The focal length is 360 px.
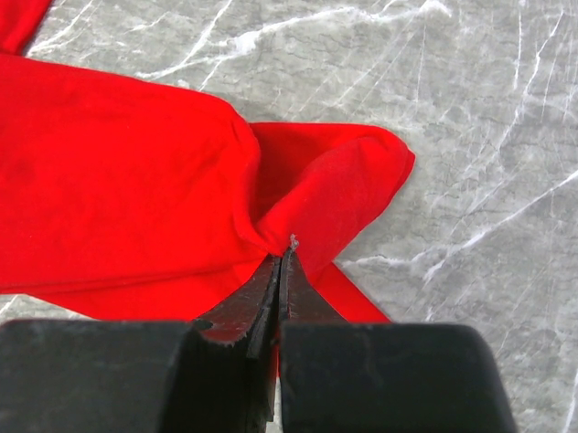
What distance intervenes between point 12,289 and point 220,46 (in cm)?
22.3

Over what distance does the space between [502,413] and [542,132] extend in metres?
0.305

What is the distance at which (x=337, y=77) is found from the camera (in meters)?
0.259

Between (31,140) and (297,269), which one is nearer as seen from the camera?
(297,269)

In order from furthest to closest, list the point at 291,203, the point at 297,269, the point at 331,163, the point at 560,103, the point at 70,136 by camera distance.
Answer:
1. the point at 560,103
2. the point at 70,136
3. the point at 331,163
4. the point at 291,203
5. the point at 297,269

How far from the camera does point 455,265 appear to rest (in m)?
0.269

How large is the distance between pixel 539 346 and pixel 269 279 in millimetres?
272

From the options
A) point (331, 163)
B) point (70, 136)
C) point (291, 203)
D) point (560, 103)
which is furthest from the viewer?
point (560, 103)

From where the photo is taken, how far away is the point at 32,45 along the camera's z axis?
25.2cm

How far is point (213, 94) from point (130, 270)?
0.448ft

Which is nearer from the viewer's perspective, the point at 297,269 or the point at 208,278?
the point at 297,269

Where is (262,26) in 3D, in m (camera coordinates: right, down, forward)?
(-0.019, -0.136, 0.256)

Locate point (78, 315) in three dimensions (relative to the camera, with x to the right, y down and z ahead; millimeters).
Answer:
(-153, 72, 262)

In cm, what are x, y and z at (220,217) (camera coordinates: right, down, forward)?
(-4.7, 0.1, 25.0)

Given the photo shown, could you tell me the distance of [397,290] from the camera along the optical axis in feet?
0.880

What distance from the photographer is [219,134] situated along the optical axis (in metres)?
0.249

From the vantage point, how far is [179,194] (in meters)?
0.251

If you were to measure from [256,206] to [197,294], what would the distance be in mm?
76

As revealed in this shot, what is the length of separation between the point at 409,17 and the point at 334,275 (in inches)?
7.72

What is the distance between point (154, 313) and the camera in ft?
0.840

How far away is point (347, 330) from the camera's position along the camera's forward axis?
3.4 cm

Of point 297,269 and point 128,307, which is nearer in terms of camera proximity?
point 297,269

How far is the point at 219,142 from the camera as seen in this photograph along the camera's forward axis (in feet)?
0.819
